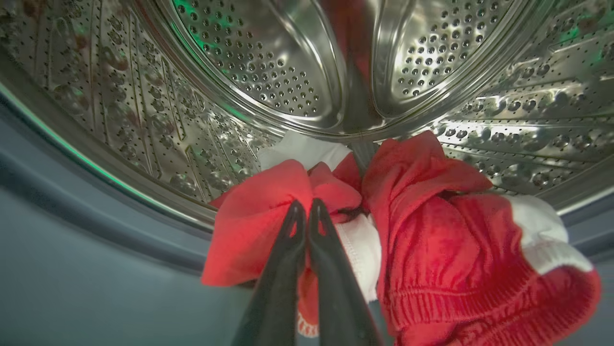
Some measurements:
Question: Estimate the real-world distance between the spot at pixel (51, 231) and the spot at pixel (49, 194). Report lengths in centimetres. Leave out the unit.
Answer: 2.0

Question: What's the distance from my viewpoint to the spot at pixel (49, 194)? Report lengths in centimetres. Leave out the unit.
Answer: 11.7

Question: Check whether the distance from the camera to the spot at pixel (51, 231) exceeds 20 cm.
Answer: No.

